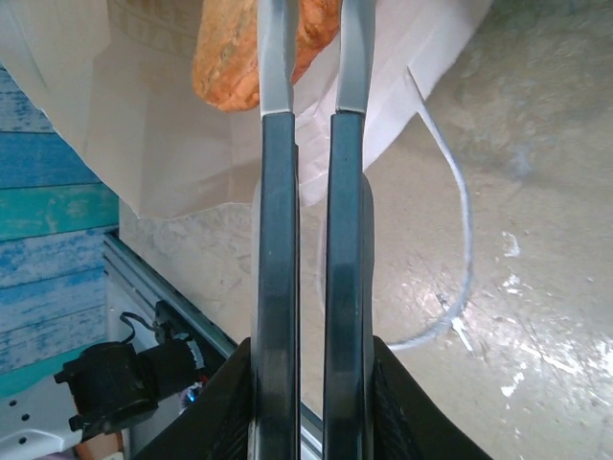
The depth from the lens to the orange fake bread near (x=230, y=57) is 0.153 metres.
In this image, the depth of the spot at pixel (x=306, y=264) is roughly 0.323 metres.
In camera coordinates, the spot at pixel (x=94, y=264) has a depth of 0.670 metres.
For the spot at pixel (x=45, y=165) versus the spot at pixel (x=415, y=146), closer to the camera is the spot at pixel (x=415, y=146).
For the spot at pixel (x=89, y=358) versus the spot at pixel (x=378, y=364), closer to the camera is the spot at pixel (x=378, y=364).
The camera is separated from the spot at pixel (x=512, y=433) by 0.223 metres.
